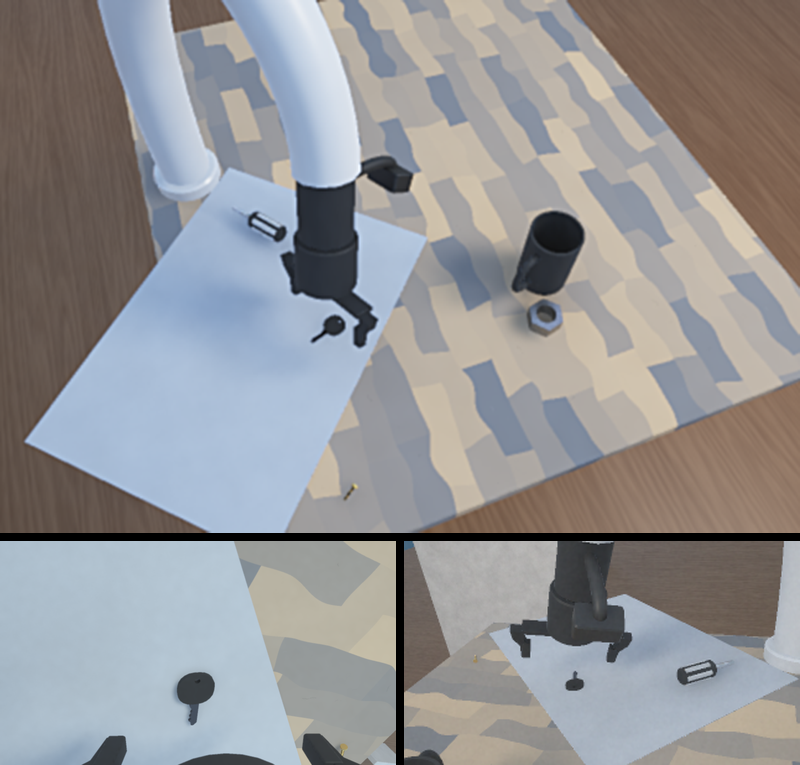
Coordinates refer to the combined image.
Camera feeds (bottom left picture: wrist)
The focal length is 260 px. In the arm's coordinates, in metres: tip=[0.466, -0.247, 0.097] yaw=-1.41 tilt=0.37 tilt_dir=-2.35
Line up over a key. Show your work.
Key: pixel (195, 692)
Where the gripper would land: (199, 700)
Offset right in the image ≈ -0.003 m
Offset up in the image ≈ 0.009 m
Image right, in the arm's axes = (cos(yaw), sin(yaw)) = (cos(-1.41), sin(-1.41)) = (0.160, -0.987)
Image up, in the arm's axes = (-sin(yaw), cos(yaw)) = (0.987, 0.160)
Move = offset right × image right + offset up × image up = -0.003 × (0.160, -0.987) + 0.009 × (0.987, 0.160) = (0.008, 0.004) m
New position = tip + move = (0.466, -0.247) + (0.008, 0.004) = (0.474, -0.243) m
Length of the move = √(0.008² + 0.004²) = 0.009 m
Lined up before the move (within 0.02 m)? 0.009 < 0.02, so yes
